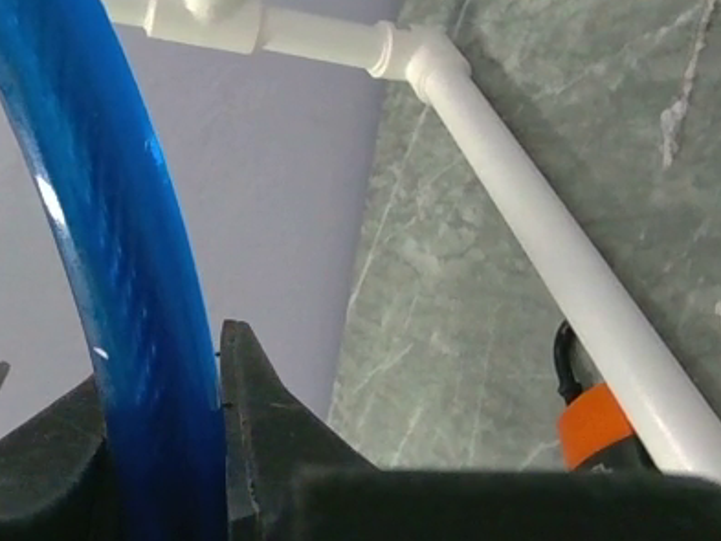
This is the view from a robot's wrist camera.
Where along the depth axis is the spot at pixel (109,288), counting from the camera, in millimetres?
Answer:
Around 76 millimetres.
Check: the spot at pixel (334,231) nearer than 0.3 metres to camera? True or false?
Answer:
False.
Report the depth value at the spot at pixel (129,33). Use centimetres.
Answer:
Around 53.4 centimetres.
